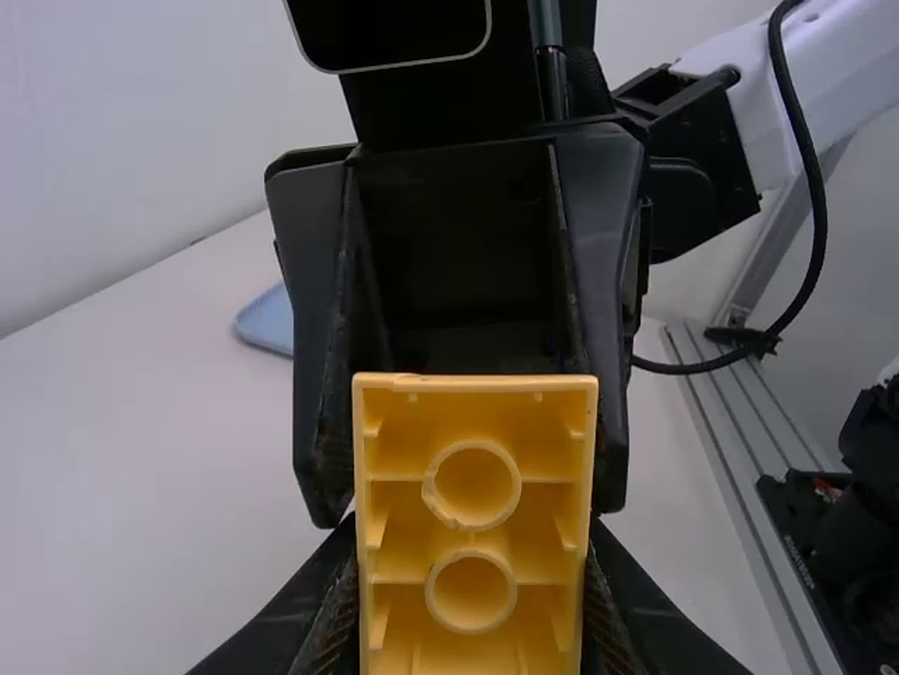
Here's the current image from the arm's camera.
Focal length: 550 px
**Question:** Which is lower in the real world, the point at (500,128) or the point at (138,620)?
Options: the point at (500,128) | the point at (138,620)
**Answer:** the point at (138,620)

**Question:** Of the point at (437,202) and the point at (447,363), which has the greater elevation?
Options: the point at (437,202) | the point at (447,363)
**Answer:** the point at (437,202)

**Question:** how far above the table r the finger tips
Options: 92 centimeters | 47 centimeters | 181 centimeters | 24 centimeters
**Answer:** 24 centimeters

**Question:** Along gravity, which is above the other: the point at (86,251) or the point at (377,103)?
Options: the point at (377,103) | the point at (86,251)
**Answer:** the point at (377,103)

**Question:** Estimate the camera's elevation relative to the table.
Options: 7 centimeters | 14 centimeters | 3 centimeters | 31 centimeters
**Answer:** 31 centimeters

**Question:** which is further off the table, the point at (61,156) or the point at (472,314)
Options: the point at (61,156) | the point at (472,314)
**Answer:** the point at (472,314)

